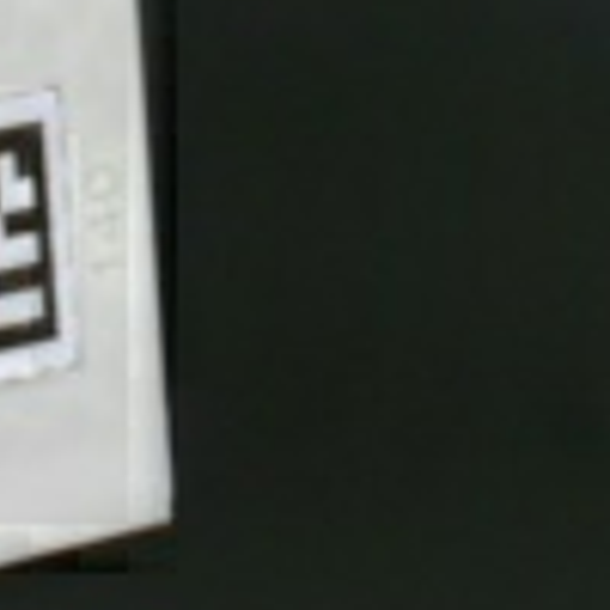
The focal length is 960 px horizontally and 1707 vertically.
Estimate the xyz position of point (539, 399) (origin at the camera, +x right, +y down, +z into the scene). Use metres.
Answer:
(0.043, 0.010, 0.177)

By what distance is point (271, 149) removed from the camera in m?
0.17

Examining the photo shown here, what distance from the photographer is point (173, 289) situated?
0.17m

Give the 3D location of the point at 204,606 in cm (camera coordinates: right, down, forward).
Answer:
(-1.8, 3.1, 17.5)

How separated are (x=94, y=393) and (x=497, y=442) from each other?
7.3cm

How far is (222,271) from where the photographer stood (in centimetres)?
16.7

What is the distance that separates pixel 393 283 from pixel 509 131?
0.03 meters

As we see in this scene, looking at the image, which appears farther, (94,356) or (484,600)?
(484,600)

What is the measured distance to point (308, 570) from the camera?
176 millimetres

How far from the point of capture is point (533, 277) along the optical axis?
174 mm

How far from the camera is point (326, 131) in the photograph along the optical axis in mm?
166

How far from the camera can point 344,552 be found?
17.7 cm

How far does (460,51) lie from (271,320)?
42 mm

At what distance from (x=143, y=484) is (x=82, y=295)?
20 mm

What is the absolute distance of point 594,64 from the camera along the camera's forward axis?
171mm

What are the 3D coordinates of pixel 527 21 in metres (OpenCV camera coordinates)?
(0.039, -0.028, 0.168)

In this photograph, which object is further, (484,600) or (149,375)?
(484,600)

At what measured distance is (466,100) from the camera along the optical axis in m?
0.17

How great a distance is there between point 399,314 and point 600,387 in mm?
38
